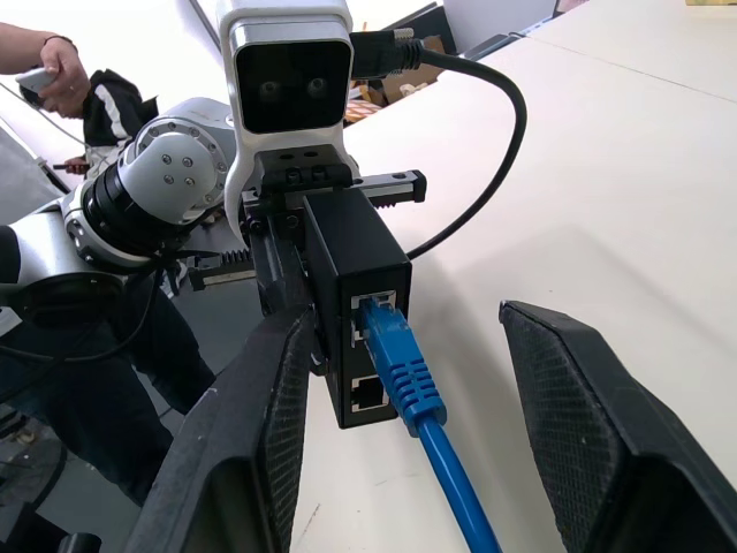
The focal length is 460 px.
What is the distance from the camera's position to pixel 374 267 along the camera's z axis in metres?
0.111

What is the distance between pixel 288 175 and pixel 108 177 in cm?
16.2

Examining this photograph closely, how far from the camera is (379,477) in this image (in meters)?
0.216

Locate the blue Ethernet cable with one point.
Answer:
(408,379)

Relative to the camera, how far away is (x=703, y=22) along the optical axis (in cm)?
41.7

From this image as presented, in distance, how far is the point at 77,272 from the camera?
277mm

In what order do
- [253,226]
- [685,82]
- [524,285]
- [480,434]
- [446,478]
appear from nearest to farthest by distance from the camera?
[446,478], [253,226], [480,434], [524,285], [685,82]

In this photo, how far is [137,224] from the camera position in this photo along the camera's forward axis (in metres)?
0.271

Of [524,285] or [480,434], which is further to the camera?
[524,285]

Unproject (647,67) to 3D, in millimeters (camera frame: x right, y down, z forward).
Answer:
(254, -186, 399)

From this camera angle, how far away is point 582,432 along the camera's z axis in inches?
2.63

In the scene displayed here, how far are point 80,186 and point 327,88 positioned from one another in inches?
8.16

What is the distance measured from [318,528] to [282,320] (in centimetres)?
15.0

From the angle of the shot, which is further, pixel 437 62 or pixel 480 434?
pixel 480 434

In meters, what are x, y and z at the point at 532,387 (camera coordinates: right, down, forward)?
(0.034, 0.022, 0.089)

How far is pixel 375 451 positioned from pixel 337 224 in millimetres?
142

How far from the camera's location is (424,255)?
32.3cm

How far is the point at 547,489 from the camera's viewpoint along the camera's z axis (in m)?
0.081
